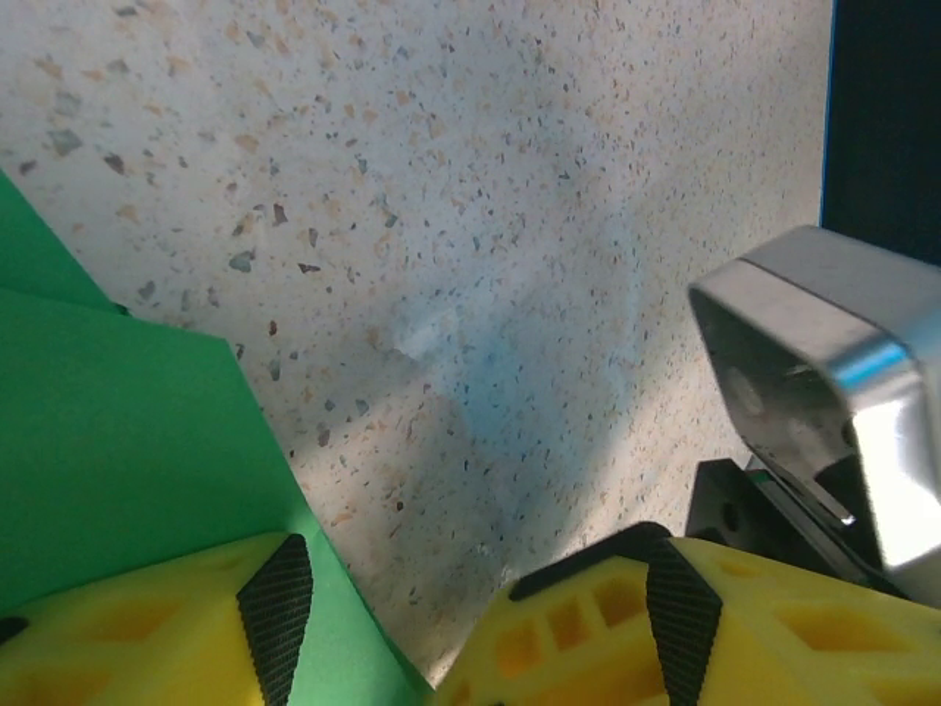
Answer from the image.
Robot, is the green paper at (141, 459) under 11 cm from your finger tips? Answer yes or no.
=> Yes
